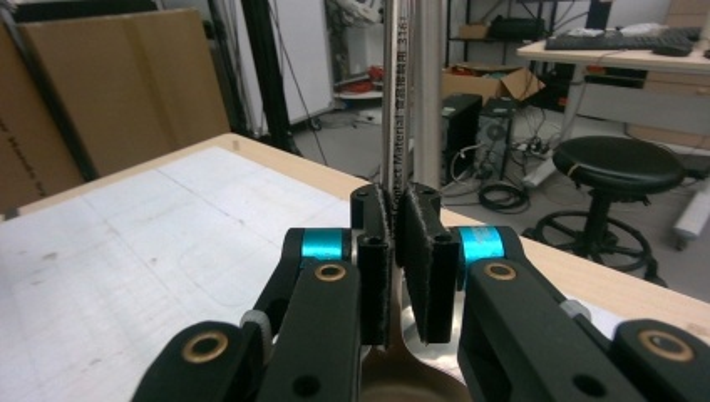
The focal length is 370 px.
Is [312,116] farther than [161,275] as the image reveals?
Yes

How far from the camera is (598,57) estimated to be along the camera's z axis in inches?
47.31

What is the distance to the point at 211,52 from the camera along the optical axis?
2116 millimetres

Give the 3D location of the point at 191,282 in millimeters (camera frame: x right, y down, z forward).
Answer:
(-187, 94, 417)

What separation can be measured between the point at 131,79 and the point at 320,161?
3.525 feet

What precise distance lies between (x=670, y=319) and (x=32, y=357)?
23.28 inches

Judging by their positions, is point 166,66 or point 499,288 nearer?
point 499,288

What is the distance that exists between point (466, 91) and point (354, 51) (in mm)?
1141

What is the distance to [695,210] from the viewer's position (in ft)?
4.563

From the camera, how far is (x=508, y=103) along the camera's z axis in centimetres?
186.5

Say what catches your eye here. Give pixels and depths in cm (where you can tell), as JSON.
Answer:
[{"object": "bowl", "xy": [411, 379]}, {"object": "engraved shaft", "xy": [394, 101], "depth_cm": 9.6}]

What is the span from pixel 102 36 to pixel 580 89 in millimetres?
2185

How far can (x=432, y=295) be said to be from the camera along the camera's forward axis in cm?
7.8

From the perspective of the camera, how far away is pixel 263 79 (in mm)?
1558

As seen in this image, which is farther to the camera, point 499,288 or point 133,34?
point 133,34

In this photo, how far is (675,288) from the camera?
1.172m

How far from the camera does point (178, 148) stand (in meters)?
2.025

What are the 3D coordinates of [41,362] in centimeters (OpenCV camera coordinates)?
(-29.4, 15.2, 33.9)
